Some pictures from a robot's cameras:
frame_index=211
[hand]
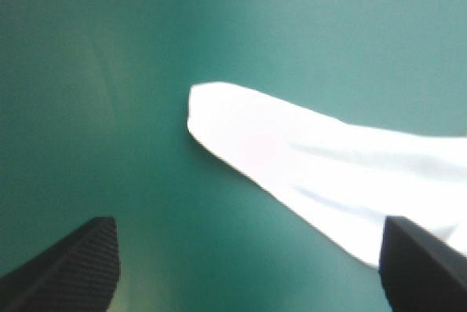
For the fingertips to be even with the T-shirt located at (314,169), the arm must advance 0.18 m.
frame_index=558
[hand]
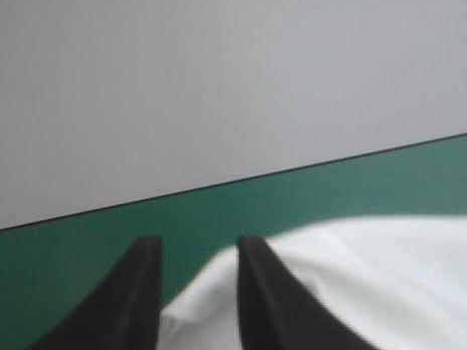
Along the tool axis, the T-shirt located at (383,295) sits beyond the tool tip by 0.13 m.
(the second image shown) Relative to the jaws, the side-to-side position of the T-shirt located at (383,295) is 0.10 m right.
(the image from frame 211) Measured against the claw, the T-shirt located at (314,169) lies right.
